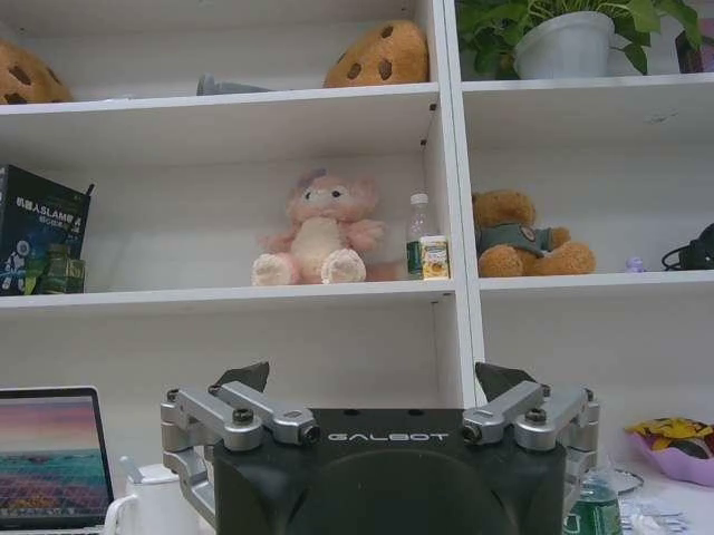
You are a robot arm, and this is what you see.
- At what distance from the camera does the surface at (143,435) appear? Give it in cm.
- Approximately 90 centimeters.
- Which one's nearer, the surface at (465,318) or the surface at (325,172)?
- The surface at (465,318).
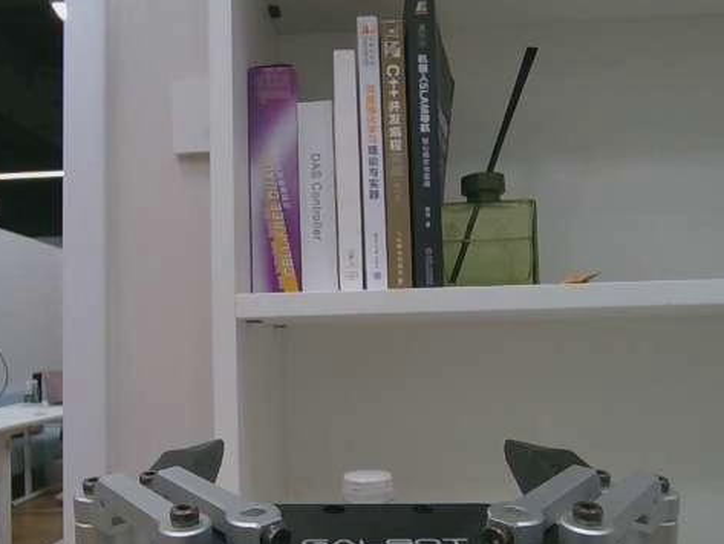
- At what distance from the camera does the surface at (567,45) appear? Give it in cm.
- Approximately 72 centimeters.
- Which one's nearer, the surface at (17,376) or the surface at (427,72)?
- The surface at (427,72).
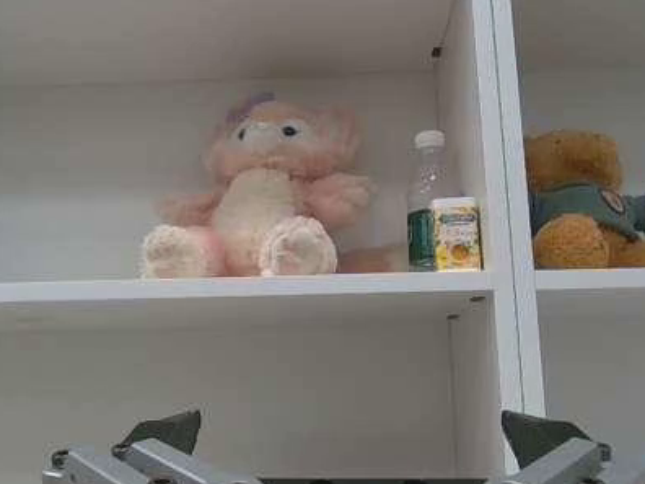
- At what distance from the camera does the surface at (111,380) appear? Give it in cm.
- Approximately 80 centimeters.
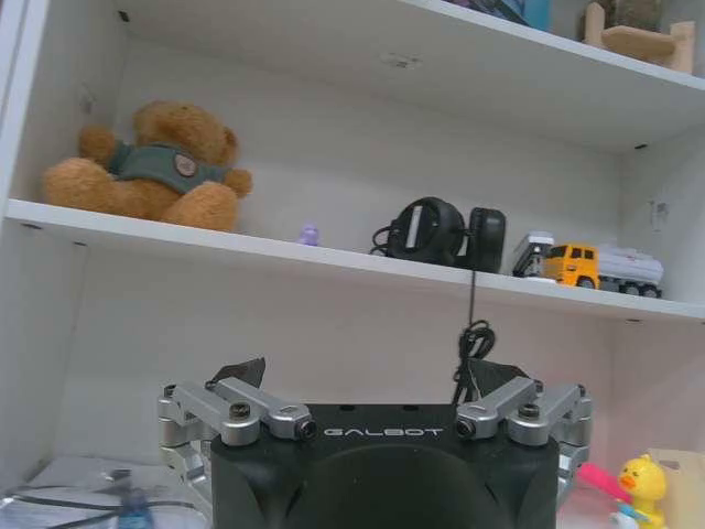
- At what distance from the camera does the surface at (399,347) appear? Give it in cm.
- Approximately 75 centimeters.
